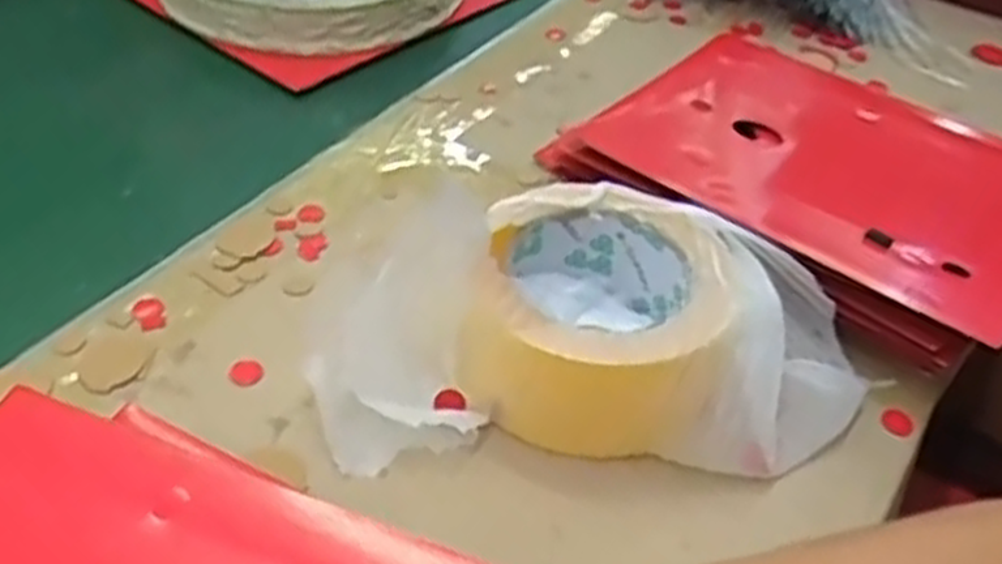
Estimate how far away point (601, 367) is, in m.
0.390
